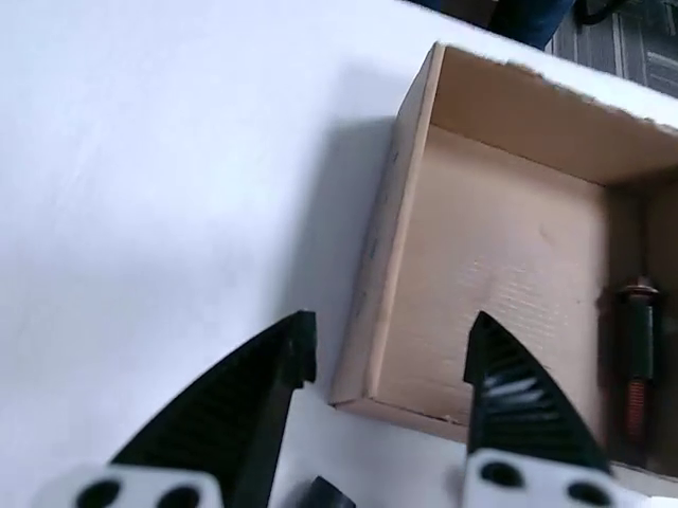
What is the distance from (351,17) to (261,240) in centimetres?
16.2

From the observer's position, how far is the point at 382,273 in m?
0.177

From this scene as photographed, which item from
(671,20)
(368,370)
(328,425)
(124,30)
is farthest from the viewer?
(671,20)

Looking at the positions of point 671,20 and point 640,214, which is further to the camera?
point 671,20

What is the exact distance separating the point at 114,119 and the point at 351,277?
137 millimetres

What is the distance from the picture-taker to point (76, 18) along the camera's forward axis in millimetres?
249

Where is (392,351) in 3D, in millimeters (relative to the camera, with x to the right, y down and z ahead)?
(24, 43, 218)

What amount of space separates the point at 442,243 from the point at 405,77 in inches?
4.20

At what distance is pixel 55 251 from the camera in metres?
0.201

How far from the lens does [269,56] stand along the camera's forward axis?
0.268m

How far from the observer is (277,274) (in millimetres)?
219

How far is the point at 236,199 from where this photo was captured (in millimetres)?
229

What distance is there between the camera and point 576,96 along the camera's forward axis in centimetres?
22.8

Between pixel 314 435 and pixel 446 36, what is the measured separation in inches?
9.91

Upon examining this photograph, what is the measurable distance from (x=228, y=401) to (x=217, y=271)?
122 millimetres

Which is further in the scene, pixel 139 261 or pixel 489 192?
pixel 489 192

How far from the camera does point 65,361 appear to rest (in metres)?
0.185

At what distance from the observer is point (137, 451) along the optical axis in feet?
0.271

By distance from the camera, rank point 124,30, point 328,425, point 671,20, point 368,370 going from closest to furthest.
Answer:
point 368,370 → point 328,425 → point 124,30 → point 671,20

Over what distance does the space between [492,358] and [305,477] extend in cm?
11.2

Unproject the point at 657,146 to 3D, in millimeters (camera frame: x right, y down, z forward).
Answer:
(162, -56, 244)

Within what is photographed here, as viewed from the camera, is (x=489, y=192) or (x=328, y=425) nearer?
(x=328, y=425)

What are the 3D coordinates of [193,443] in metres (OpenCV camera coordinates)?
(-0.026, 0.033, 0.086)
